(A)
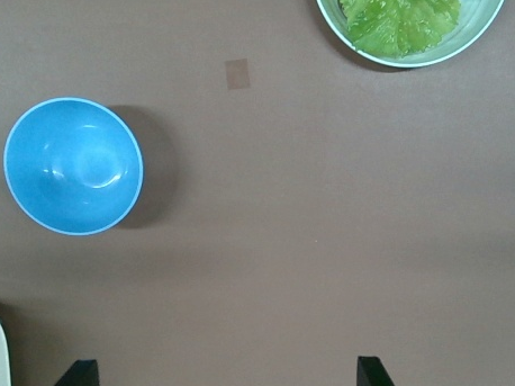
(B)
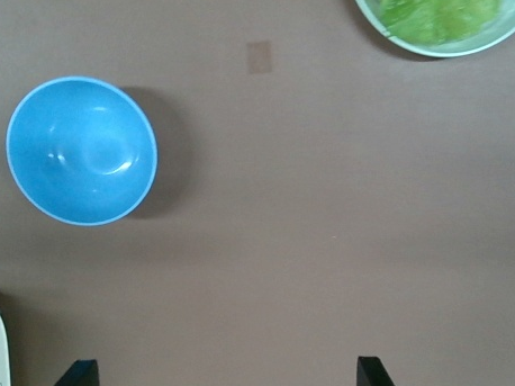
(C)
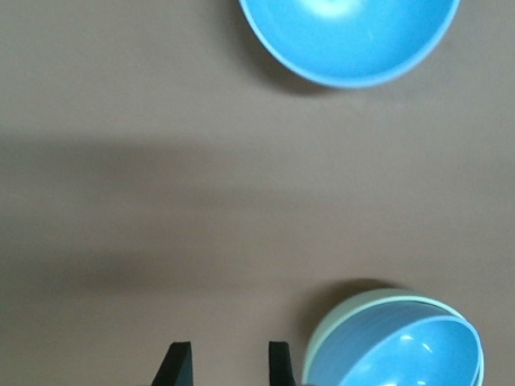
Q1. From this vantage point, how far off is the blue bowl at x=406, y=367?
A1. 34.4 cm

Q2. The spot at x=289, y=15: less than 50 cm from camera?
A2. yes

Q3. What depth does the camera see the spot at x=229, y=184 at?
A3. 32.3 cm

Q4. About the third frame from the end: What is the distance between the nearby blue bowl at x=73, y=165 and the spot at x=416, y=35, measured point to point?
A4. 37.6 cm

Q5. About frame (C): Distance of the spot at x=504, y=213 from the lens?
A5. 34.6 cm

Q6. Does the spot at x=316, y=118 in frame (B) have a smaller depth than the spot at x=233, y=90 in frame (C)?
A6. no

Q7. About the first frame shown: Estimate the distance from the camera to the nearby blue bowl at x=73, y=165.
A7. 46.7 cm

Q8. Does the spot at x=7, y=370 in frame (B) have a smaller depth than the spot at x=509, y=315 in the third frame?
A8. no

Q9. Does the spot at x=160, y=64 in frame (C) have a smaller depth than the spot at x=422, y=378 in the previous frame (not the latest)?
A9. yes

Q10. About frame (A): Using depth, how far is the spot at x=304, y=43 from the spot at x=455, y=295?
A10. 33.4 cm

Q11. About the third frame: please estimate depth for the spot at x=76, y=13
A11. 29.0 cm

